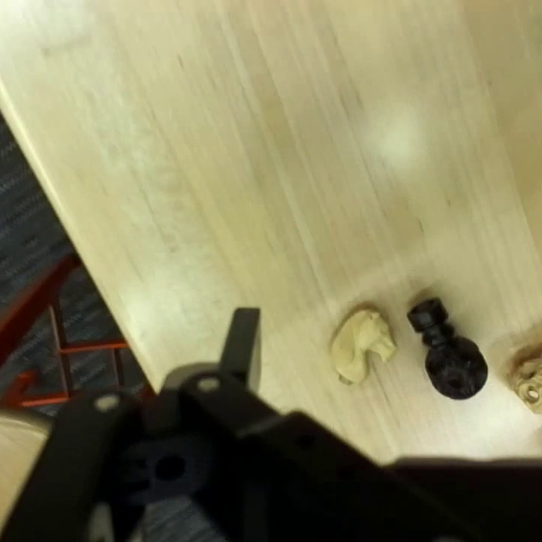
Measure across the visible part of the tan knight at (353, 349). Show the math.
Real span ≈ 3.3 cm
Edges: (333, 367), (386, 322)
Apparent span = √((386 − 333)² + (367 − 322)²) = 70 px
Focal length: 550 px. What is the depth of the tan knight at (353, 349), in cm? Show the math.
Distance from the camera = focal length × real span / apparent span = 550 × 3.3 / 70 = 25.9 cm
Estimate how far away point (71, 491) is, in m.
0.08
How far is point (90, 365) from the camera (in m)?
1.21
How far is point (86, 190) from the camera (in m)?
0.23
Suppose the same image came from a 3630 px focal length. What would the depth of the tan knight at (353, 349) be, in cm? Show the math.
Distance from the camera = focal length × real span / apparent span = 3630 × 3.3 / 70 = 171.1 cm
